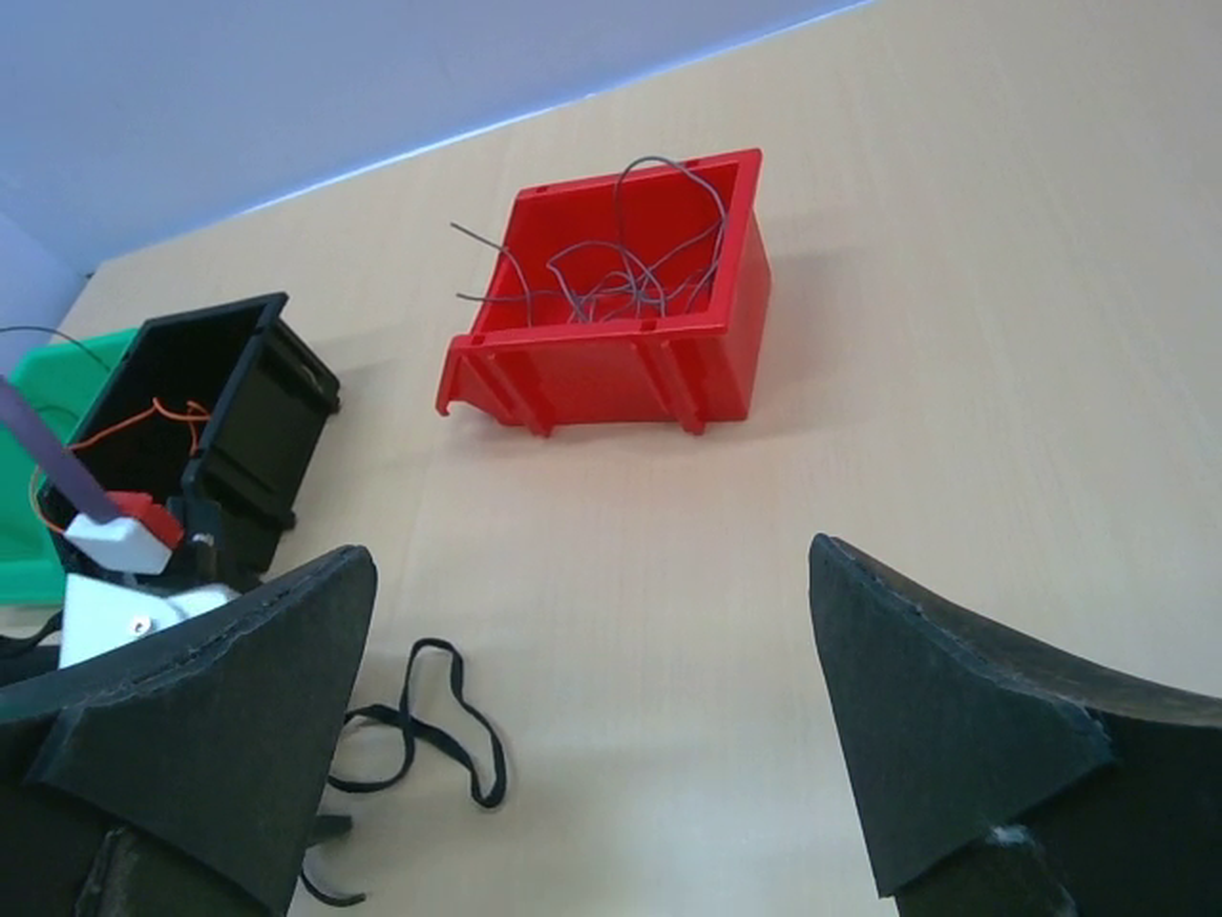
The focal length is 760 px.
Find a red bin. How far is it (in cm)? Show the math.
Location: (537, 367)
Endpoints: (602, 176), (605, 421)
Size in the image = √((605 - 602)² + (421 - 176)²) = 245 px
Physical size ≈ 13.0 cm
Depth = focal length · physical size / size in the image = 760 · 13.0 / 245 = 40.3 cm
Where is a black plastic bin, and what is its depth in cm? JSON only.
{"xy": [264, 381], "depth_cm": 45.1}
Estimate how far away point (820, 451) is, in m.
0.35
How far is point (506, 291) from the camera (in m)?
0.44
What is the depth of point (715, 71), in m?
0.57
